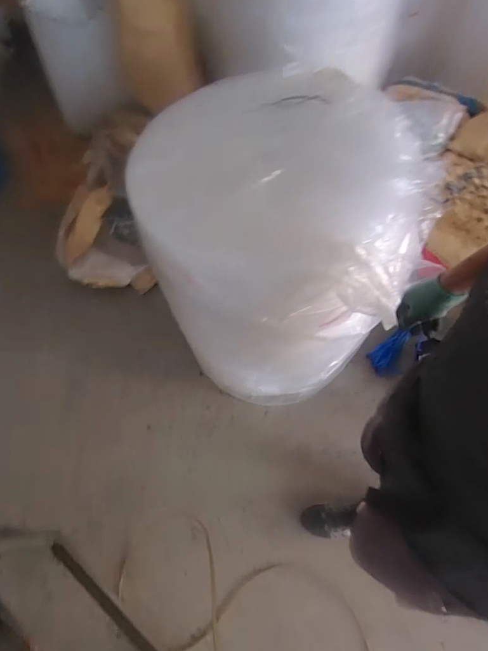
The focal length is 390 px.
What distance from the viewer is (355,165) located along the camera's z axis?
97.1cm

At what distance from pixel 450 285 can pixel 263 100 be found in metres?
0.763

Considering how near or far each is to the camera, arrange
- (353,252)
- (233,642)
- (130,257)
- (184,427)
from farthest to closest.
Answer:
(130,257) → (184,427) → (233,642) → (353,252)

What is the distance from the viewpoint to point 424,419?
477mm

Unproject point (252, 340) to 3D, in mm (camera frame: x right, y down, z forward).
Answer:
(23, 43, 1092)

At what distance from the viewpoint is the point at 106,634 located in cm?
129.2

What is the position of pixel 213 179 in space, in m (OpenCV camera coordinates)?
(-0.082, -0.391, 1.037)

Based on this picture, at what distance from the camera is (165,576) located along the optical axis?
4.066 ft

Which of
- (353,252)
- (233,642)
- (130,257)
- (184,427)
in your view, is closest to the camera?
(353,252)

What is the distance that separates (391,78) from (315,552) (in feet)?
6.117

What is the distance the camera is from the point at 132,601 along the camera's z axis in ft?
3.951

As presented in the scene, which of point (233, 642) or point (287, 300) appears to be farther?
point (233, 642)

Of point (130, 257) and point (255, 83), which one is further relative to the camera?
point (130, 257)

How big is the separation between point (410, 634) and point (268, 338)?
0.957 m

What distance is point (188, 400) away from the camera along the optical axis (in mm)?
1595

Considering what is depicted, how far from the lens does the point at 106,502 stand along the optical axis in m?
1.295

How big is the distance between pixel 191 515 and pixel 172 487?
125 millimetres

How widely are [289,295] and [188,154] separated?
54.7 centimetres

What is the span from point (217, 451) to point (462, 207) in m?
1.209

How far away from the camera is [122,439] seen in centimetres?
156.4

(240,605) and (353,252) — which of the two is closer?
(353,252)

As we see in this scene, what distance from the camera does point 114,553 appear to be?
121.6 cm

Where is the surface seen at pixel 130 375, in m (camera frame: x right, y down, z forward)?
(-0.505, 0.223, 1.720)
